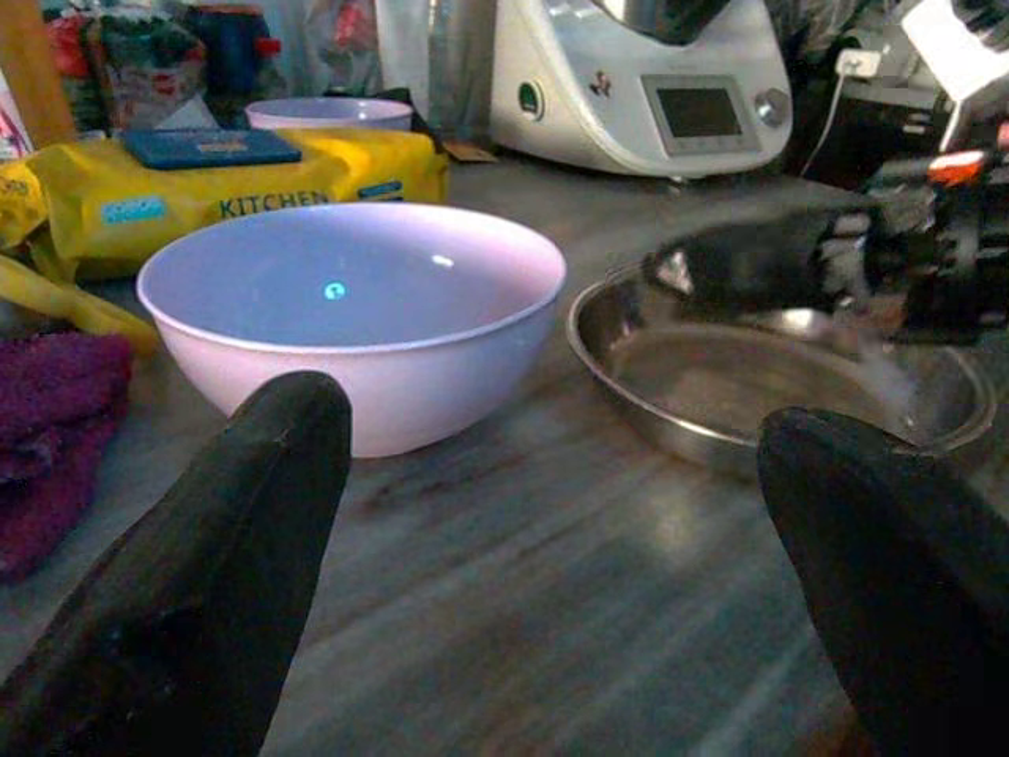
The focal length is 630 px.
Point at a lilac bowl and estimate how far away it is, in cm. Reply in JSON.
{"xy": [352, 308], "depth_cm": 26.3}
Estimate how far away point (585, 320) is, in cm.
27.1
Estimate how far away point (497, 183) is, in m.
0.578
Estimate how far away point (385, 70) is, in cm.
62.8
